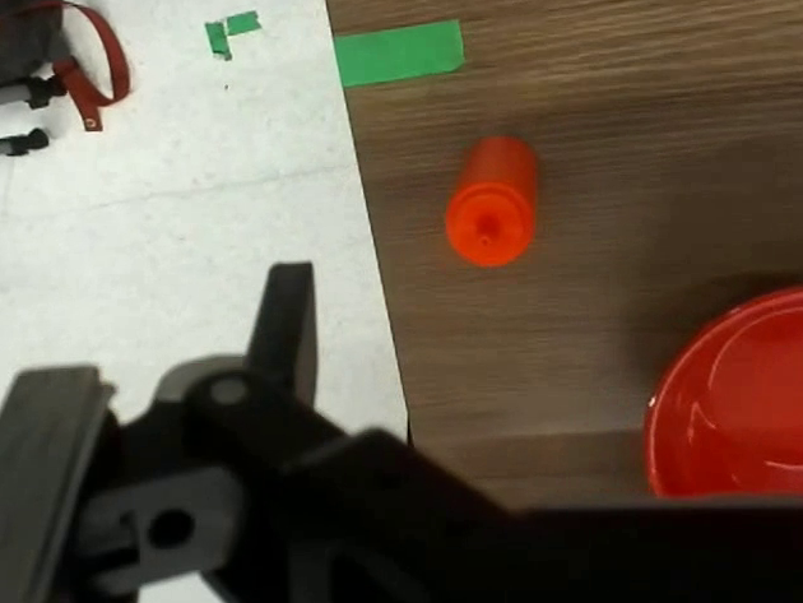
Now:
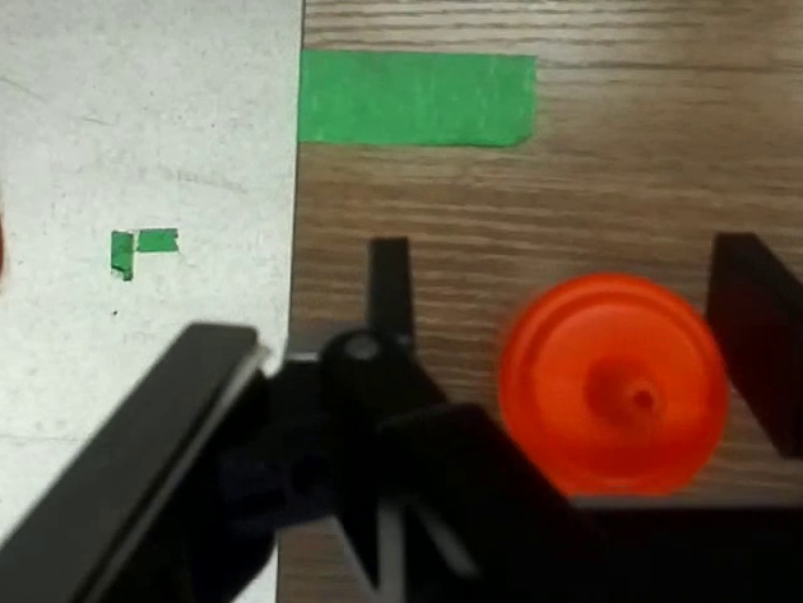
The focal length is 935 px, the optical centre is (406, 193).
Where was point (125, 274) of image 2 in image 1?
[225, 55]
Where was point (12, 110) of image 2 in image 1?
out of view
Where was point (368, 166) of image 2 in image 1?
[383, 93]
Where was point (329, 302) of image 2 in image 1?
[379, 164]
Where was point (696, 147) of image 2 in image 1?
[551, 53]
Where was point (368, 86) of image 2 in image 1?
[373, 51]
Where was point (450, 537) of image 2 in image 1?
on the gripper
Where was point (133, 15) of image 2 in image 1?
out of view
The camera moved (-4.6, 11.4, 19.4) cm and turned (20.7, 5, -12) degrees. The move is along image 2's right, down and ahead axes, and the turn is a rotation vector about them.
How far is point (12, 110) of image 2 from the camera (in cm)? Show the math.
Same point in image 1: out of view, so can't triangulate
Estimated depth ≈ 98.6 cm
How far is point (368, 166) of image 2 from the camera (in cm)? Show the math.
Same point in image 1: (383, 93)
Lens distortion: small
Without the rotation = (383, 93) rotated by (-20.7, -5, 12) degrees = (285, 423)
Shift in y = 423 - 166 = 257 px
Pixels from centre = 423 - 193 = 230 px
Depth = (focal length * move down - pixels from centre * move ahead) / shift = (935 * 11.4 - 230 * 19.4) / 257 = (10659 - 4462) / 257 = 6197 / 257 = 24.1 cm
